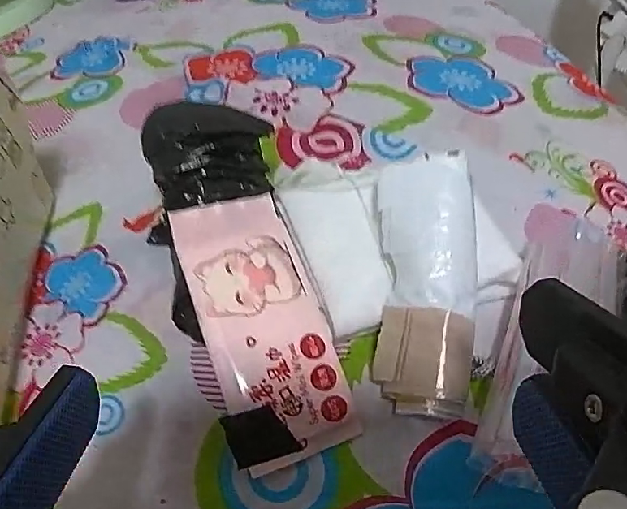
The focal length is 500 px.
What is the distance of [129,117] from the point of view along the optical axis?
0.948 ft

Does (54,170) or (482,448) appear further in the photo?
(54,170)

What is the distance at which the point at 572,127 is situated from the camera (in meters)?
0.283

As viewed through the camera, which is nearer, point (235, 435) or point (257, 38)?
point (235, 435)

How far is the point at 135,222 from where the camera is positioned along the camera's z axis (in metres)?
0.223

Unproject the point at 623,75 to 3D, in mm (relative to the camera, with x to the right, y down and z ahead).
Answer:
(481, -268, 628)

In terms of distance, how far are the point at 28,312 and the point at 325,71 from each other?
242 millimetres

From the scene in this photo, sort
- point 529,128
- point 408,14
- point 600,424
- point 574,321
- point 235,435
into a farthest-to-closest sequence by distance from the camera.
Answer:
point 408,14 > point 529,128 > point 235,435 > point 574,321 > point 600,424

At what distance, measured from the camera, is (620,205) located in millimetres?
233

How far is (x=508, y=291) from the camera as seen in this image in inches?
7.67

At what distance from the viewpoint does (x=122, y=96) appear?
30.8cm

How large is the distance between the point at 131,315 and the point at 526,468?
0.512ft

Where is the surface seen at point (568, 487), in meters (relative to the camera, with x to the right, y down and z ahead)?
(0.044, 0.040, 0.071)

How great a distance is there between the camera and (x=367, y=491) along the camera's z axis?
0.143 metres

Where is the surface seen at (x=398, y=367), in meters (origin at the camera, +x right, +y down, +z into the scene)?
(0.028, 0.037, 0.159)

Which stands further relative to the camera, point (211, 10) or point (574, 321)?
point (211, 10)

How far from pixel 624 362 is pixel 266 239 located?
126 millimetres

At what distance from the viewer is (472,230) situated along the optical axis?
17.8cm

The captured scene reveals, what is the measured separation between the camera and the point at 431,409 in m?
0.160

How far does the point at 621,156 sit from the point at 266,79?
0.236 meters

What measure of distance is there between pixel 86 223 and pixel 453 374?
17.8 centimetres

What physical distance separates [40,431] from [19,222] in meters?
0.133

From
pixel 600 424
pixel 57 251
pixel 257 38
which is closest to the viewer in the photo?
pixel 600 424
